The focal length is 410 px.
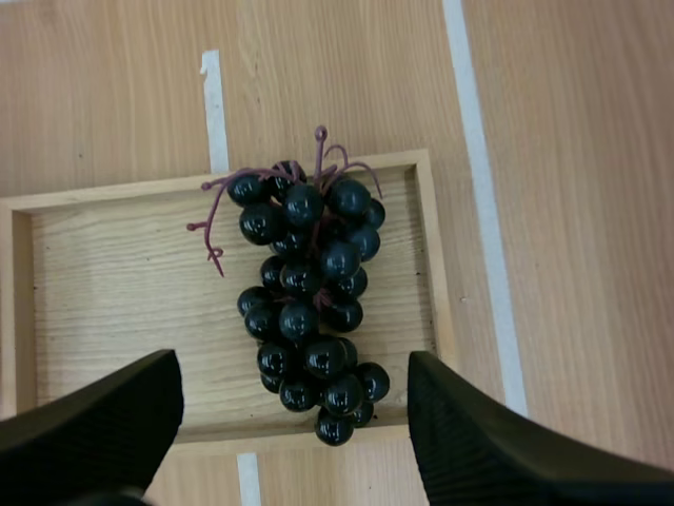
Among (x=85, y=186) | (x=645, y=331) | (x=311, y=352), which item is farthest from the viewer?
(x=85, y=186)

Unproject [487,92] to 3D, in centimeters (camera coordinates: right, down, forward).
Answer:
(9.3, -10.4, 25.7)

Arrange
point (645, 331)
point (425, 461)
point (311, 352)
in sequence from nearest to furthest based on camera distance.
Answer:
point (425, 461)
point (311, 352)
point (645, 331)

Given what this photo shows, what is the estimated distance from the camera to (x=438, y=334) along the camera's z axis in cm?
22.8

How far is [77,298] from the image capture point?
25.4 centimetres

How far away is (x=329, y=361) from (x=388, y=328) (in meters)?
0.060

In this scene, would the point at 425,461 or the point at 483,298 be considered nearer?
the point at 425,461

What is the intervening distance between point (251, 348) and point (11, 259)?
0.504 ft

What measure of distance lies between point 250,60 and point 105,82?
0.328ft

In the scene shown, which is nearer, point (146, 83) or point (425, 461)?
point (425, 461)

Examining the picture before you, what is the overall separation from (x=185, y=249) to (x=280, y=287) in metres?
0.073

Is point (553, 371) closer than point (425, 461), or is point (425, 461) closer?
point (425, 461)

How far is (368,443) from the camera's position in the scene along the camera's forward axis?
245 millimetres

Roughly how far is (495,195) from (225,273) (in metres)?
0.173

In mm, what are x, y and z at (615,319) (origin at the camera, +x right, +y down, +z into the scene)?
(165, 38, 242)

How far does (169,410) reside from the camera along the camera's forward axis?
0.359 ft

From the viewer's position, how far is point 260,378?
0.798 ft

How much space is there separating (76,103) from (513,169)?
0.956 feet

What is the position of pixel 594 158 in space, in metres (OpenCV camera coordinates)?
(0.158, -0.061, 0.250)

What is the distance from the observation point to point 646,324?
0.241 metres

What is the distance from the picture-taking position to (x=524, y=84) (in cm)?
25.6

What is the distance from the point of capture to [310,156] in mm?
261

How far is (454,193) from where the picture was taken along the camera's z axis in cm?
25.3
